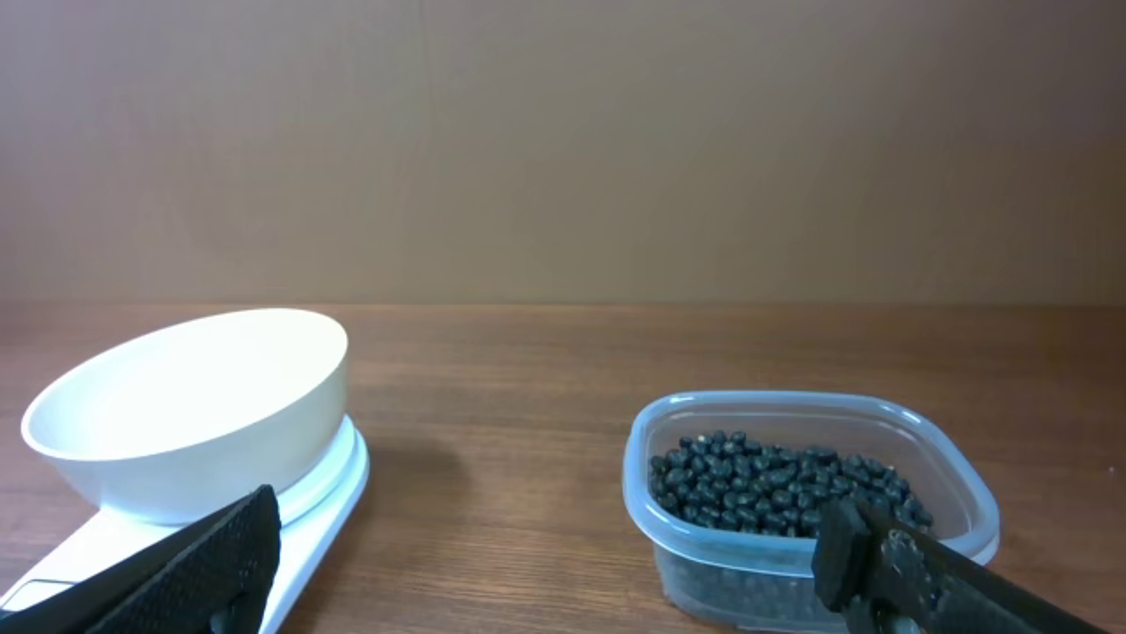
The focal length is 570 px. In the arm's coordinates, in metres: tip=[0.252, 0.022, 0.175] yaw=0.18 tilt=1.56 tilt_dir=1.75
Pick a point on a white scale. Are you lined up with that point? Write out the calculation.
White scale: at (319, 501)
Spot straight below the gripper: below the picture
Error right in the picture ≈ -0.152 m
Error up in the picture ≈ 0.186 m
Picture right, in the arm's axes = (cos(yaw), sin(yaw)) = (cos(0.18), sin(0.18)) = (0.984, 0.179)
Picture up, in the arm's axes = (-sin(yaw), cos(yaw)) = (-0.179, 0.984)
Move = error right * picture right + error up * picture up = -0.152 * (0.984, 0.179) + 0.186 * (-0.179, 0.984) = (-0.183, 0.156) m
Target = tip + move = (0.252, 0.022) + (-0.183, 0.156) = (0.069, 0.178) m
Distance to move = sqrt((-0.183)^2 + 0.156^2) = 0.240 m
Lined up (within 0.02 m)? 0.240 >= 0.02, so no
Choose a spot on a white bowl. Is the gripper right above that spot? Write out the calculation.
White bowl: at (194, 416)
Spot straight below the gripper: below the picture
Error right in the picture ≈ -0.261 m
Error up in the picture ≈ 0.251 m
Picture right, in the arm's axes = (cos(yaw), sin(yaw)) = (cos(0.18), sin(0.18)) = (0.984, 0.179)
Picture up, in the arm's axes = (-sin(yaw), cos(yaw)) = (-0.179, 0.984)
Move = error right * picture right + error up * picture up = -0.261 * (0.984, 0.179) + 0.251 * (-0.179, 0.984) = (-0.302, 0.200) m
Target = tip + move = (0.252, 0.022) + (-0.302, 0.200) = (-0.050, 0.222) m
Distance to move = sqrt((-0.302)^2 + 0.200^2) = 0.362 m
Lined up (within 0.02 m)? 0.362 >= 0.02, so no
